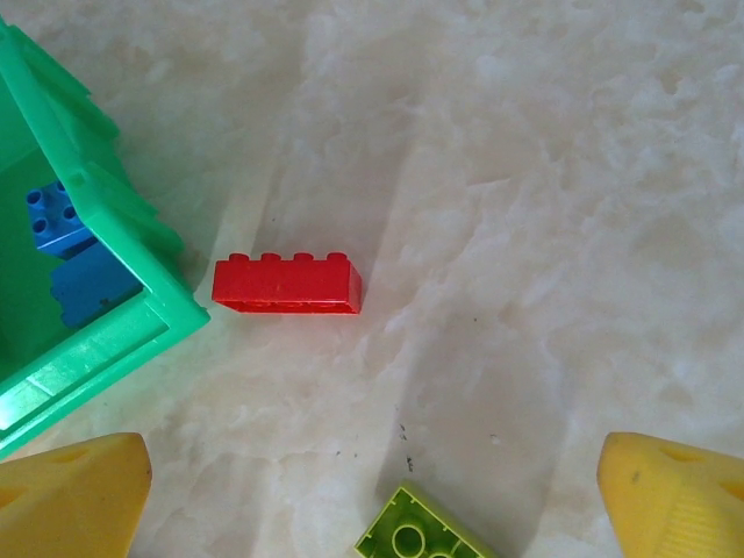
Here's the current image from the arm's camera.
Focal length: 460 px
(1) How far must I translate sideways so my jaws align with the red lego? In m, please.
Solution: 0.038 m left or so.
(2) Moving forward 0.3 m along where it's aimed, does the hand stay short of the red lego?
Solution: Nope.
